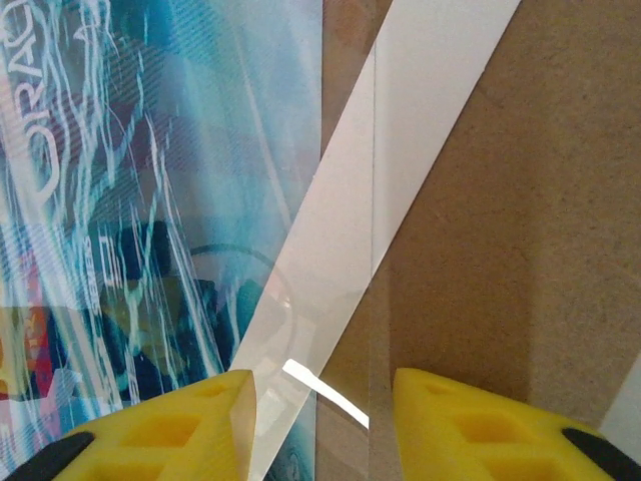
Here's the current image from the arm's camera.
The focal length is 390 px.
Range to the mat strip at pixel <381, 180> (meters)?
0.092
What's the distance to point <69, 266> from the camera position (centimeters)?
15.3
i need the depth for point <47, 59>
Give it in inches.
5.9
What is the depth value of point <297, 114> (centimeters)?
10.0
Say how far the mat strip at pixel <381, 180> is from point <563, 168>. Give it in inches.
1.4
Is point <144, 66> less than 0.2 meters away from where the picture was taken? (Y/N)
Y
